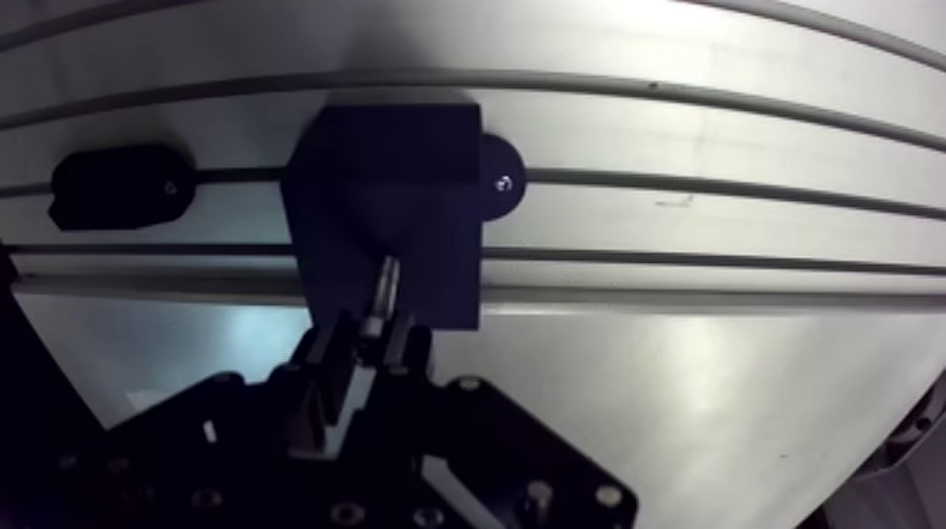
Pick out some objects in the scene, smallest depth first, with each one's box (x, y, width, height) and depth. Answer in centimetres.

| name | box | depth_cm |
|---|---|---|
| dark blue block | [282, 106, 201, 223] | 18.8 |
| black plastic part | [49, 145, 148, 86] | 25.0 |
| black plastic part | [480, 134, 48, 87] | 25.1 |

